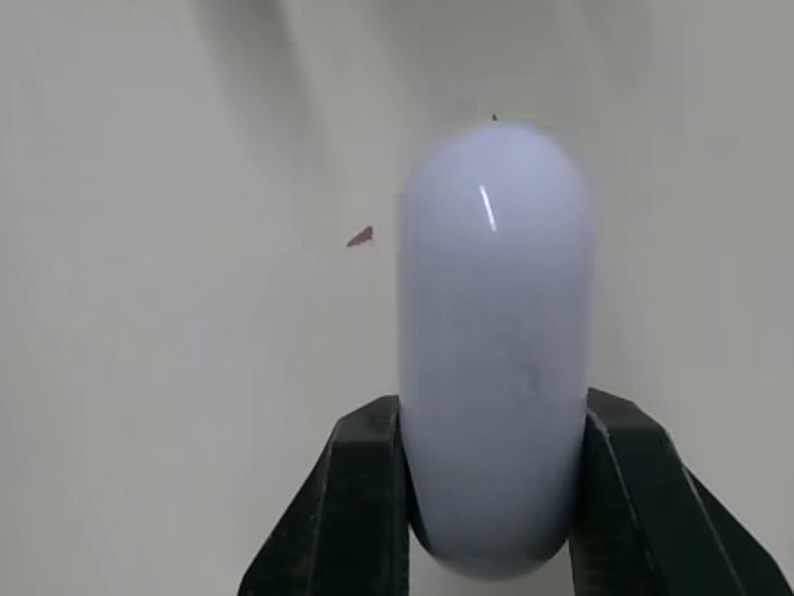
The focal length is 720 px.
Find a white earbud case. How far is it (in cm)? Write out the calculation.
Position in the image: (493, 324)
Edges: (399, 350), (588, 350)
Size in pixels = 588 - 399 = 189 px
Actual size ≈ 2.0 cm
Depth = focal length · actual size / size in pixels = 720 · 2.0 / 189 = 7.6 cm
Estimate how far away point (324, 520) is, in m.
0.067
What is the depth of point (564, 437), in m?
0.076
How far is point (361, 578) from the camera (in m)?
0.063
